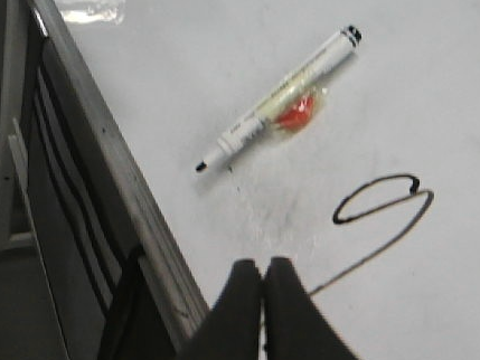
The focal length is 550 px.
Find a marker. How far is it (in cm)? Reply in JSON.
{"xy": [335, 50], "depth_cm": 35.6}
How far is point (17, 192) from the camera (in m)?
1.180
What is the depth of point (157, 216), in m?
0.369
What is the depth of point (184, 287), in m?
0.333
